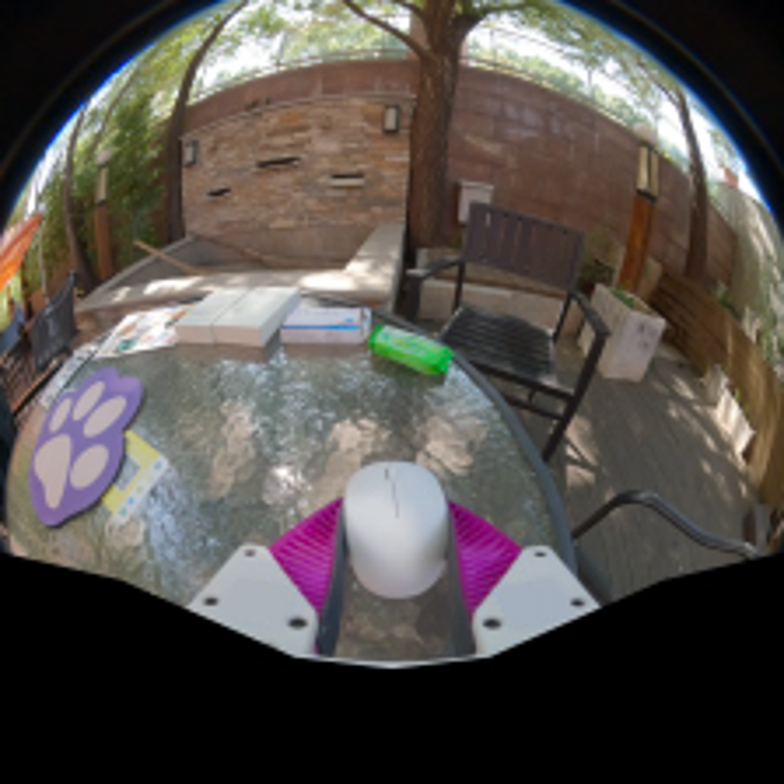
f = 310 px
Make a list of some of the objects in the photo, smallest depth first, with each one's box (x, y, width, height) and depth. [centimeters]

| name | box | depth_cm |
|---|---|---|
| green bottle | [368, 326, 84, 48] | 32.2 |
| white box | [175, 287, 73, 56] | 33.8 |
| white box | [214, 287, 87, 59] | 35.2 |
| white box | [280, 308, 91, 35] | 35.5 |
| black metal chair | [402, 203, 207, 259] | 97.4 |
| white planter box | [578, 284, 87, 98] | 142.3 |

